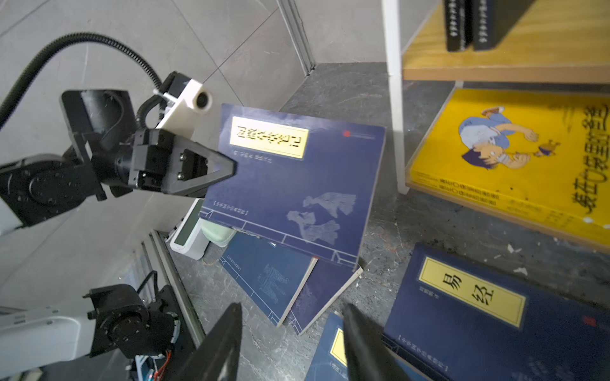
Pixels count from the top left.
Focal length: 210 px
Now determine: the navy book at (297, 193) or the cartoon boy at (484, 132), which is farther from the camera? the cartoon boy
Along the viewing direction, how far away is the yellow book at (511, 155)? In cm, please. 25.1cm
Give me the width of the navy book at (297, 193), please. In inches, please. 6.0in
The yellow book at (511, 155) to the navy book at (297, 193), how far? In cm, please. 25.8cm
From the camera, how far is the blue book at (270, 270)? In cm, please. 36.5cm
